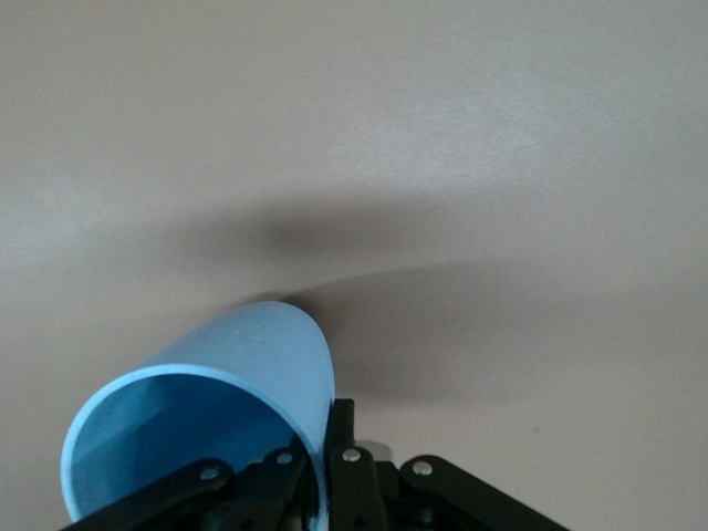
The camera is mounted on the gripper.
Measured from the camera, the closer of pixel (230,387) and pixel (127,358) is pixel (230,387).
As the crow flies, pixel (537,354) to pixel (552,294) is 0.034 m.
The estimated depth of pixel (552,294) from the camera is 0.222 m.
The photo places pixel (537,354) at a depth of 0.229 m.
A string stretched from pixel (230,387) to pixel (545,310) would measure 0.163 m.
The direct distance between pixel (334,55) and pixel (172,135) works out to 0.093 m.
